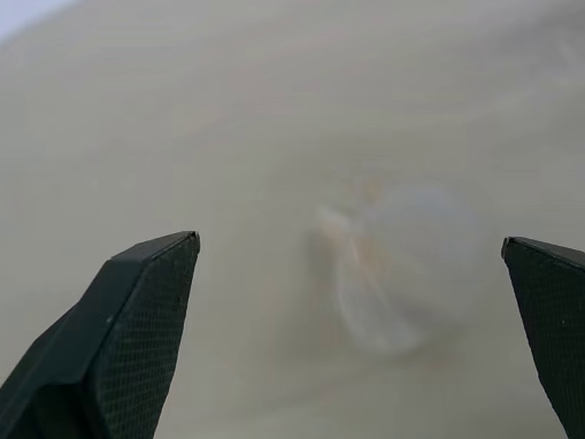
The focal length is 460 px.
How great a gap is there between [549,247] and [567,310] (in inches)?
0.72

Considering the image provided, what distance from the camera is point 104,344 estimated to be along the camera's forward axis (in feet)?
0.201

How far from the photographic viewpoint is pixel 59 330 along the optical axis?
0.213 ft

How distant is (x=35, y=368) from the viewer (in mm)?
60

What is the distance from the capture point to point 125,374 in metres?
0.066

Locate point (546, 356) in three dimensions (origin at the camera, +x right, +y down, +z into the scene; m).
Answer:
(0.047, 0.025, 0.081)

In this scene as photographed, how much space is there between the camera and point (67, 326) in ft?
0.213

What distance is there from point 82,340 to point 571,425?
77 millimetres

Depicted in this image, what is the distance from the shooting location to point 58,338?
6.3cm

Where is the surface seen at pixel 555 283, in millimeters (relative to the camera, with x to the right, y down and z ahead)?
(48, 12, 79)

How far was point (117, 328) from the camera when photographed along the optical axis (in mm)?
64

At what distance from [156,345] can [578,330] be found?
2.73 inches

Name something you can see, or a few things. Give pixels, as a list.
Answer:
- funnel (394, 270)

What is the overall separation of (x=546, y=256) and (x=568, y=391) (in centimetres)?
2.4

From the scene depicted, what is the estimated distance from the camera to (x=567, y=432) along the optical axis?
0.073m
